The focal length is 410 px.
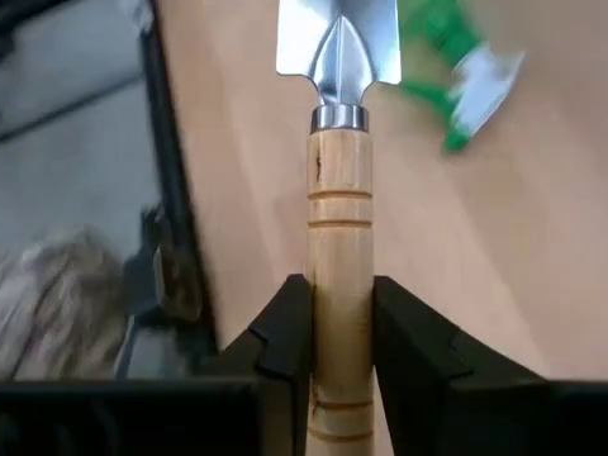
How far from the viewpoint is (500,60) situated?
0.981ft

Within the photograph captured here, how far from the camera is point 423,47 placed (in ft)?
1.038

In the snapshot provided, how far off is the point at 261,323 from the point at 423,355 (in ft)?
0.096

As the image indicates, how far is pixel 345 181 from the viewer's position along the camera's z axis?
0.327ft

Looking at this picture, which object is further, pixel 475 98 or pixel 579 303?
pixel 475 98

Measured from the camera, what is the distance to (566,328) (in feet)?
0.780

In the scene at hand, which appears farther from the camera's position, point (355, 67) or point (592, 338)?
point (592, 338)

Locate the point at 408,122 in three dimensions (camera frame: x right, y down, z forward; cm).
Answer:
(8.1, -8.2, 31.8)

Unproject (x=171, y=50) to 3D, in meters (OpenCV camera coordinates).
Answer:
(-0.137, -0.184, 0.425)

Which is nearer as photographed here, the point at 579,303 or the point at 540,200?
the point at 579,303

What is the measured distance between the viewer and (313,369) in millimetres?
96

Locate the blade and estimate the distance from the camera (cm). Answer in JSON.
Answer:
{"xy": [337, 46], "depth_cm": 10.9}

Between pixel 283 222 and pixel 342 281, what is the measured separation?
0.723ft

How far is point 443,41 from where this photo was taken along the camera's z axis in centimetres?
29.8

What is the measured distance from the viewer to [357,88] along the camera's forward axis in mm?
108

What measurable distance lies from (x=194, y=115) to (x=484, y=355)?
0.362m

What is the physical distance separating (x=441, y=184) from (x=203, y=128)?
0.213 meters

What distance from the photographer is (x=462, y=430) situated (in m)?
0.056

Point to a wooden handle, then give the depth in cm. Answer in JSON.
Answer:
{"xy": [337, 190], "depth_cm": 9.9}
